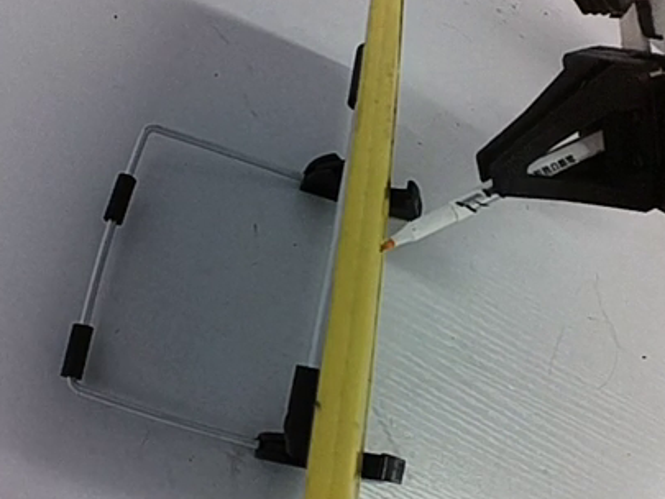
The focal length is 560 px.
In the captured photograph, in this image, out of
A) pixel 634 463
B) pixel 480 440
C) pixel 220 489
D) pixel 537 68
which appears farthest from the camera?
pixel 537 68

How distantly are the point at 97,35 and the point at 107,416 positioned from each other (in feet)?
0.819

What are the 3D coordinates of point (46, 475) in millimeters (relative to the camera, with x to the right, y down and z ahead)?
(-137, 107, 228)

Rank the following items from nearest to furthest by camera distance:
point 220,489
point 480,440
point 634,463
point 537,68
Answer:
point 220,489
point 480,440
point 634,463
point 537,68

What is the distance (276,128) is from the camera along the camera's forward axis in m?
0.348

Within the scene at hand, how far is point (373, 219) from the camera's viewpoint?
7.7cm

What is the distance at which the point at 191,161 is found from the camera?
0.321 meters

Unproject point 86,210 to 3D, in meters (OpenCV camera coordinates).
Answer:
(-0.136, -0.022, 0.288)

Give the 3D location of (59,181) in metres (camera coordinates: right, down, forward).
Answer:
(-0.155, -0.040, 0.291)

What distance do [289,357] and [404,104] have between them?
0.204 meters

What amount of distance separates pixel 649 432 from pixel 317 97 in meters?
0.331

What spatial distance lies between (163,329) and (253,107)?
0.510 feet

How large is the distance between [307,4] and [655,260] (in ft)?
1.144

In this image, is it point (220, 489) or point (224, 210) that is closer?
point (220, 489)

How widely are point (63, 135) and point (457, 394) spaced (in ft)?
0.909

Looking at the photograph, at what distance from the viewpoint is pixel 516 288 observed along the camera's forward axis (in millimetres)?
352

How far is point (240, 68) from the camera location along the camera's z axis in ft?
1.182

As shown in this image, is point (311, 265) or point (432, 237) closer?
point (311, 265)

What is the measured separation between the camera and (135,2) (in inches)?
14.18

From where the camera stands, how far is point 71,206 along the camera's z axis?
28.7 centimetres

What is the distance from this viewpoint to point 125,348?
26.6 cm

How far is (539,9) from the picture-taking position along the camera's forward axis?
0.512 metres

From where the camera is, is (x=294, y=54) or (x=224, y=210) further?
(x=294, y=54)
